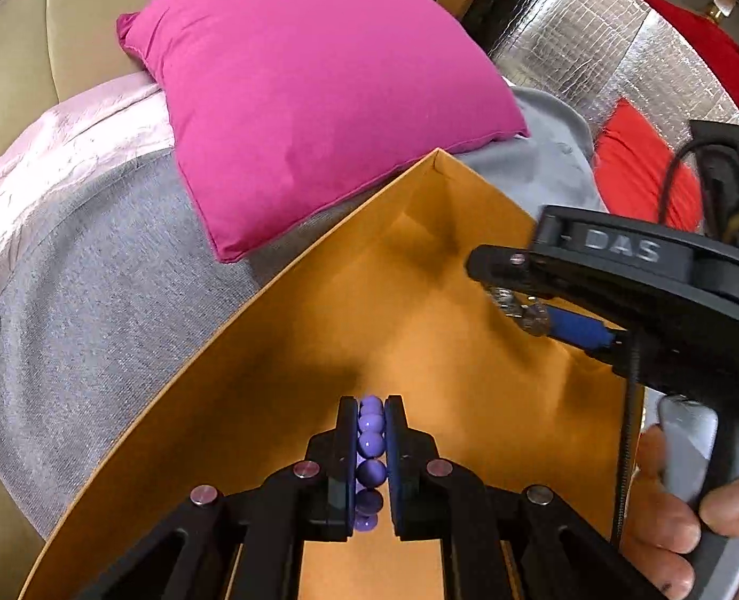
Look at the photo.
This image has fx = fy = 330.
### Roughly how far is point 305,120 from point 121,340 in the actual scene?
0.148 metres

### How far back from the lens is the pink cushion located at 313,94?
0.157 metres

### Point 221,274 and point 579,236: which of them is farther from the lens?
point 221,274

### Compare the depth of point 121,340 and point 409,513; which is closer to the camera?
point 409,513

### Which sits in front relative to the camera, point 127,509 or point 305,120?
point 127,509

